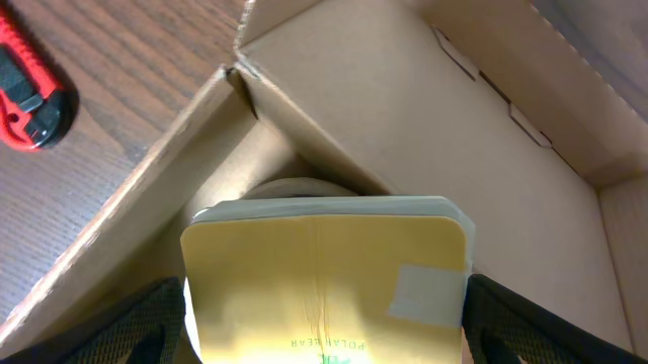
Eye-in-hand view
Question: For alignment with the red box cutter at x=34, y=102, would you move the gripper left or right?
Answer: left

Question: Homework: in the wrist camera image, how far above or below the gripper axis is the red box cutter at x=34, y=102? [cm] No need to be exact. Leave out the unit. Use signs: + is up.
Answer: 4

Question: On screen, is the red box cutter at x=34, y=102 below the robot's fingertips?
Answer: no

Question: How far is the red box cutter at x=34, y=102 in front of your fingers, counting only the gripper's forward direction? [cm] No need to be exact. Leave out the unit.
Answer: 9

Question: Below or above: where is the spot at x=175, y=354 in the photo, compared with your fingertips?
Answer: below

